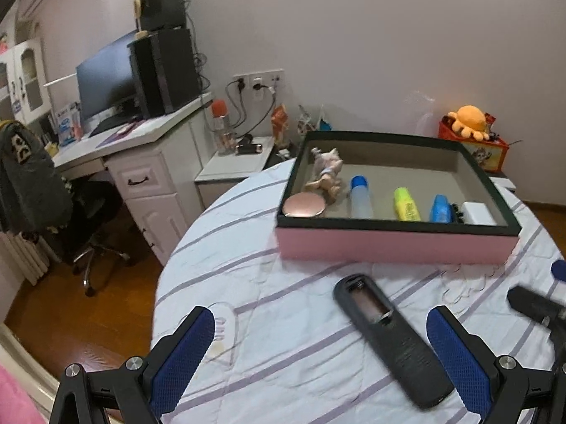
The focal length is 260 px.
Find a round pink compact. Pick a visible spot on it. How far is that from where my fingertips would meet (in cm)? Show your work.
Where the fingertips would meet: at (317, 301), depth: about 13.1 cm
Round pink compact: at (300, 205), depth: about 26.8 cm
Forward = object depth - fingertip depth = 26.8 - 13.1 = 13.7 cm
Right of the fingertips: about -1.9 cm
Down from the fingertips: about -6.5 cm
Distance = sqrt(forward^2 + right^2 + down^2) = sqrt(13.7^2 + (-1.9)^2 + (-6.5)^2) = 15.3 cm
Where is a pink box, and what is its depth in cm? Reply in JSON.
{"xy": [427, 166], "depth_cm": 41.5}
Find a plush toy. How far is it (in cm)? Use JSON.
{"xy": [469, 124], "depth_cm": 92.7}
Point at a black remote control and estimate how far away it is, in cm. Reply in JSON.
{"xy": [411, 361], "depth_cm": 18.2}
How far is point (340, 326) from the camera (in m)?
0.221
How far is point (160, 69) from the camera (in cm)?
68.0
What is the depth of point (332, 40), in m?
0.889
